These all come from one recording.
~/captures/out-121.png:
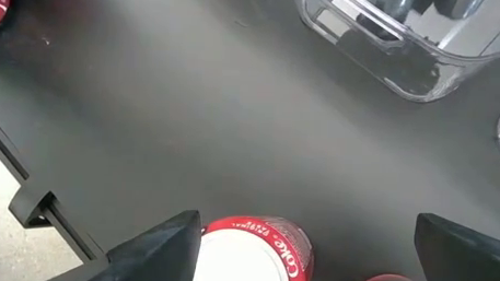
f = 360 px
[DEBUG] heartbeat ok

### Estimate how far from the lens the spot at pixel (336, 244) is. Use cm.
Looks like 26.9 cm.

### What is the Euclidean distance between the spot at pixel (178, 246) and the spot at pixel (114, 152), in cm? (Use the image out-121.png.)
The distance is about 26.4 cm.

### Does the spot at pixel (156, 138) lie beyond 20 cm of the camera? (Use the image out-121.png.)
Yes

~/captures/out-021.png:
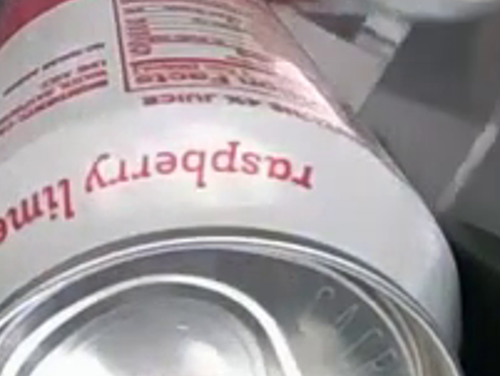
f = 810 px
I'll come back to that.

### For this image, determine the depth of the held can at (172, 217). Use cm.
It's roughly 8.1 cm from the lens.

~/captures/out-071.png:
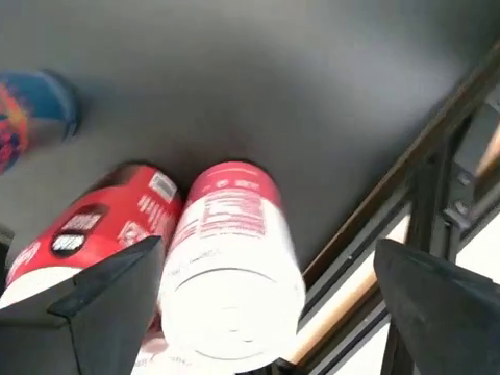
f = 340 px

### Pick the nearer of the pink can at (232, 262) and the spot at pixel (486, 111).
The nearer one is the pink can at (232, 262).

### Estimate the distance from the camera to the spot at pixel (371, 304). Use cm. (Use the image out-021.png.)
Roughly 9.0 cm from the viewpoint.

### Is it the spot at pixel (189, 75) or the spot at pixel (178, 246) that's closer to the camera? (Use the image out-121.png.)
Pretty sure it's the spot at pixel (178, 246).

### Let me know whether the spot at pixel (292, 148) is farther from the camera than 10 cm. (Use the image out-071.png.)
Yes

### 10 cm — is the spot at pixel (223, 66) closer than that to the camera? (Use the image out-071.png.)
No

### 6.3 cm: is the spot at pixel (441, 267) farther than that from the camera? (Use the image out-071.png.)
Yes

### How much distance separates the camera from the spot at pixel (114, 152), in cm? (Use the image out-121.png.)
Approximately 32.9 cm.

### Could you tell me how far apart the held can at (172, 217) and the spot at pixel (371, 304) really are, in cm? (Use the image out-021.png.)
roughly 2.4 cm

